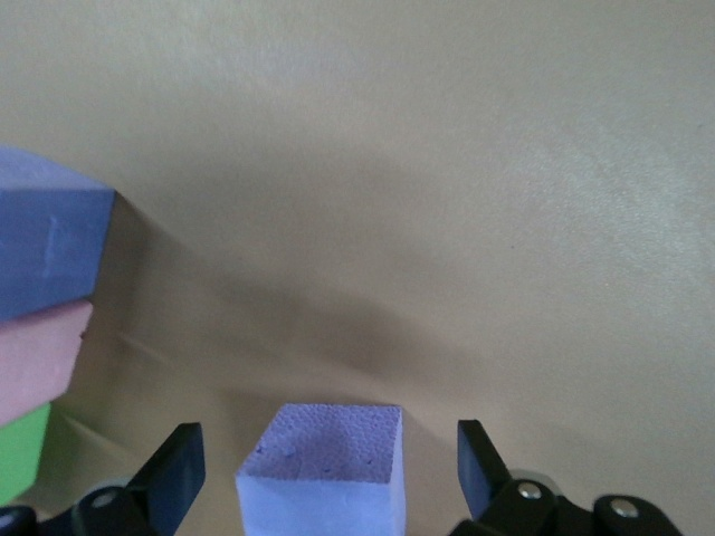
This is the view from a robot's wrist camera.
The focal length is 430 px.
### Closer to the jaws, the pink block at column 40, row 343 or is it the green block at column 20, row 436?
the pink block

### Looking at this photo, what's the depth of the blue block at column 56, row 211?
7.3 inches

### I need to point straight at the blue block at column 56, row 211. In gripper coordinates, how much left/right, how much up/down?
left: 4.8 inches, up: 3.2 inches

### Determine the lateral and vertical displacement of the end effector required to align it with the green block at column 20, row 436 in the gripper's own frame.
left: 6.9 inches, down: 1.6 inches

